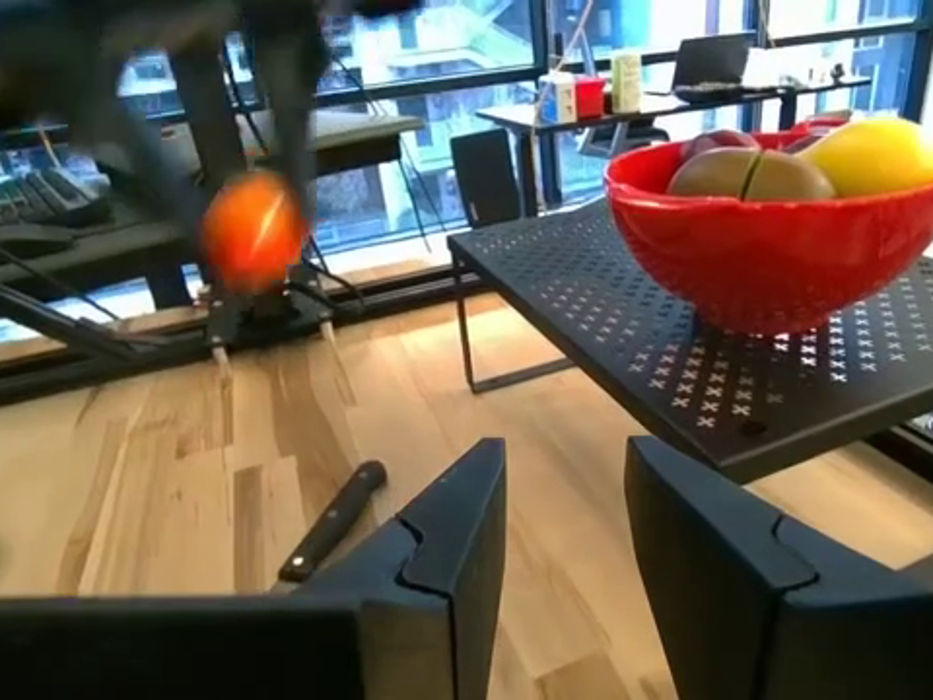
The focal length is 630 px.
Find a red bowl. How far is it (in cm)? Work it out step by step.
Location: (768, 263)
Endpoints: (623, 237), (928, 243)
Size in pixels = sqrt((928 - 623)^2 + (243 - 237)^2) = 305 px
Actual size: about 11.7 cm
Distance from the camera = focal length * actual size / size in pixels = 630 * 11.7 / 305 = 24.2 cm
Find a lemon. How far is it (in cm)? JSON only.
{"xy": [877, 156], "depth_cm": 24.6}
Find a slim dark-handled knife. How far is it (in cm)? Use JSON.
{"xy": [350, 502], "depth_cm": 40.5}
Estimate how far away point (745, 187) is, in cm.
23.4
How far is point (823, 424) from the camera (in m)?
0.23
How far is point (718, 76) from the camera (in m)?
2.62
